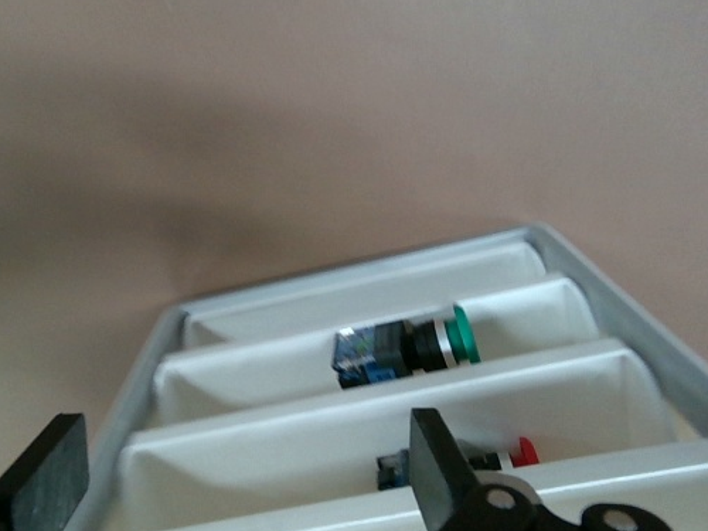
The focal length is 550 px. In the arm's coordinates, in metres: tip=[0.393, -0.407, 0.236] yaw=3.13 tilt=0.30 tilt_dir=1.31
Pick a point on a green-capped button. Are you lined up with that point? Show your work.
Green-capped button: at (409, 347)
Going straight down, the gripper lands at: (296, 176)
Gap right in the image ≈ 0.069 m
Gap up in the image ≈ -0.064 m
Image right, in the arm's axes = (cos(yaw), sin(yaw)) = (cos(3.13), sin(3.13)) = (-1.000, 0.012)
Image up, in the arm's axes = (-sin(yaw), cos(yaw)) = (-0.012, -1.000)
Move = gap right * image right + gap up * image up = 0.069 * (-1.000, 0.012) + (-0.064) * (-0.012, -1.000) = (-0.068, 0.065) m
New position = tip + move = (0.393, -0.407) + (-0.068, 0.065) = (0.325, -0.342) m
Length of the move = sqrt((-0.068)^2 + 0.065^2) = 0.094 m
Lined up (within 0.02 m)? 0.094 >= 0.02, so no
